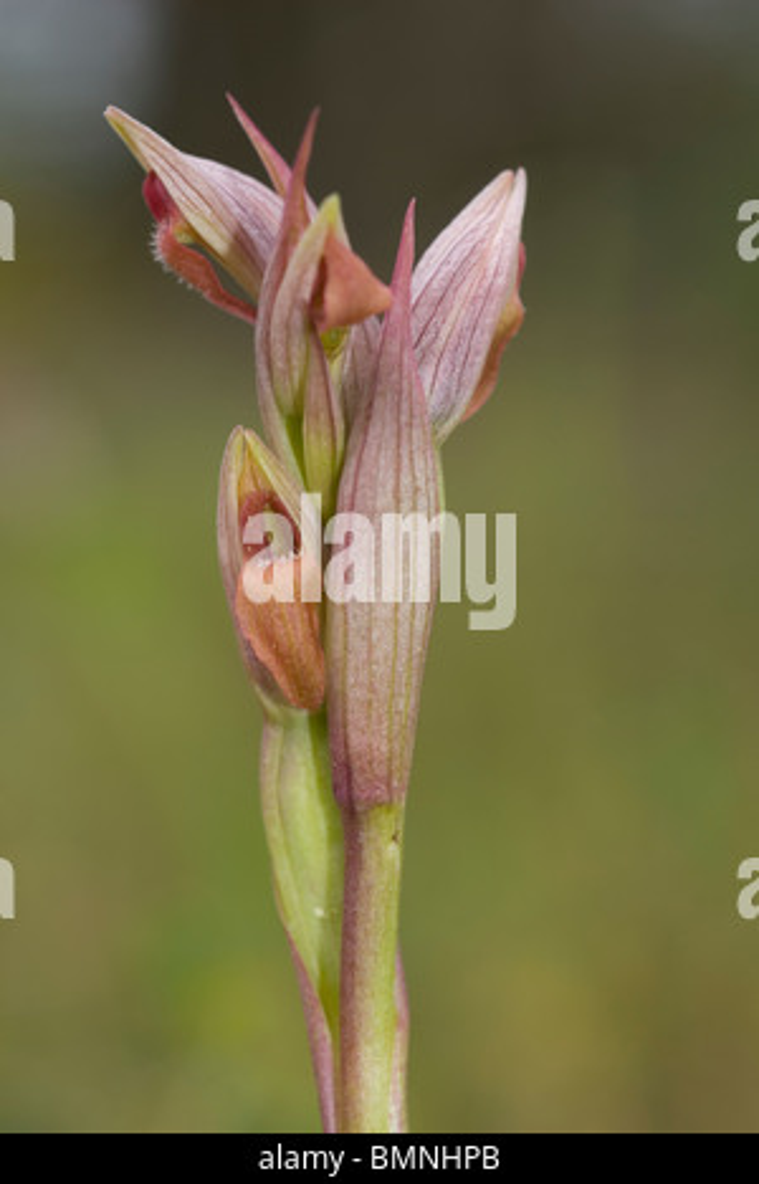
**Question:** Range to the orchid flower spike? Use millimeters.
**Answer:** 201

